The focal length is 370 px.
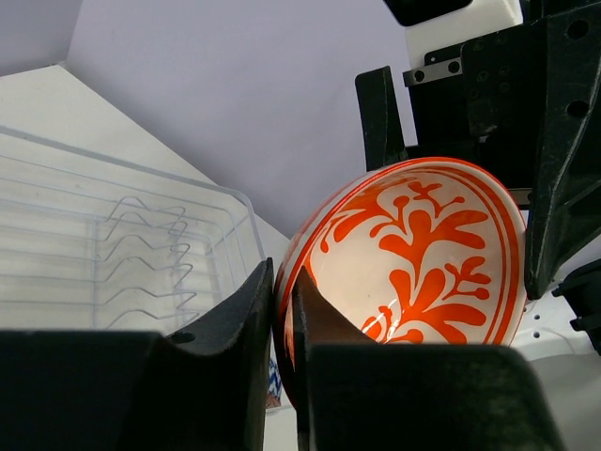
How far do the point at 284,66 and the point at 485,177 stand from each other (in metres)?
0.54

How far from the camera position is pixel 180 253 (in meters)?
0.56

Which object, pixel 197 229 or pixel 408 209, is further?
pixel 197 229

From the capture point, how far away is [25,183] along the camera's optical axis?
470 millimetres

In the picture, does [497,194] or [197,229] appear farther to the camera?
[197,229]

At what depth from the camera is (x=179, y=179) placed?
65.3 cm

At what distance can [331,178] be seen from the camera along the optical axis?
707 millimetres

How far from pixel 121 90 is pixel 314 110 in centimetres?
36.7

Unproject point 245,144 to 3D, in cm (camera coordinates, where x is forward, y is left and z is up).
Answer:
(70.3, 10.2, 16.0)

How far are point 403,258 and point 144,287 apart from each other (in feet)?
1.33

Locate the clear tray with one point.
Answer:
(235, 244)

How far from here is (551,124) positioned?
0.509ft

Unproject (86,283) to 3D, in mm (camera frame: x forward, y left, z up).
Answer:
(441, 257, -67)

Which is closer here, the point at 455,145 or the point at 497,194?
the point at 497,194

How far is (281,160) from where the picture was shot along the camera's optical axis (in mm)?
707

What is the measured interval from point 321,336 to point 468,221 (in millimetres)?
113

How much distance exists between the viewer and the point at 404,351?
0.03 m

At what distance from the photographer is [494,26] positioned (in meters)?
0.19
